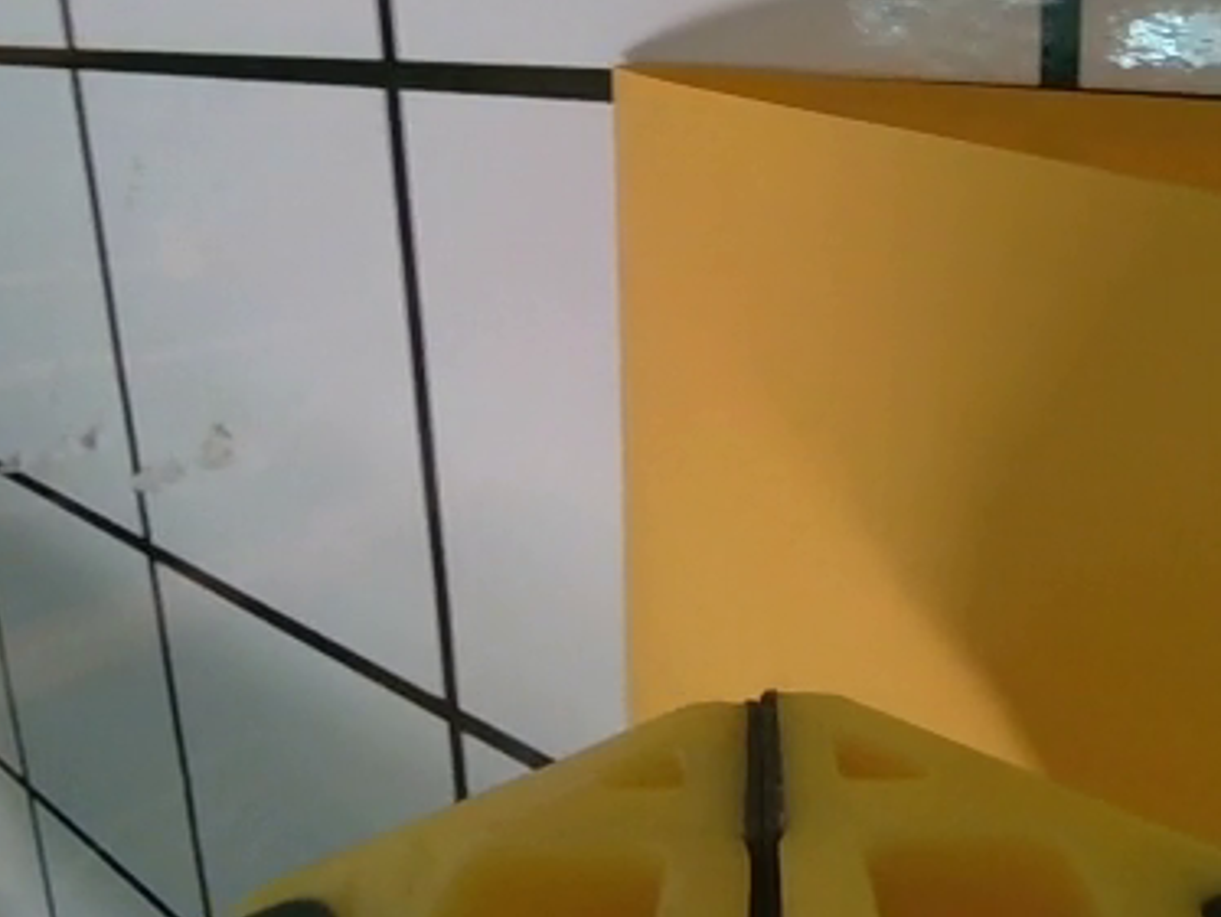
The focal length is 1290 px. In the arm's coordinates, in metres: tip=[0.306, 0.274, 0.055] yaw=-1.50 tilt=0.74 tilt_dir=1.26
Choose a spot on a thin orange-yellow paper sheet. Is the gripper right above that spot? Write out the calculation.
Thin orange-yellow paper sheet: at (1069, 425)
Spot straight below the gripper: (1016, 591)
Error right in the picture ≈ 0.004 m
Error up in the picture ≈ 0.018 m
Picture right, in the arm's axes = (cos(yaw), sin(yaw)) = (cos(-1.50), sin(-1.50)) = (0.071, -0.997)
Picture up, in the arm's axes = (-sin(yaw), cos(yaw)) = (0.997, 0.071)
Move = error right × picture right + error up × picture up = 0.004 × (0.071, -0.997) + 0.018 × (0.997, 0.071) = (0.018, -0.003) m
Target = tip + move = (0.306, 0.274) + (0.018, -0.003) = (0.324, 0.271) m
Distance to move = √(0.018² + (-0.003)²) = 0.018 m
Lined up (within 0.02 m)? 0.018 < 0.02, so yes
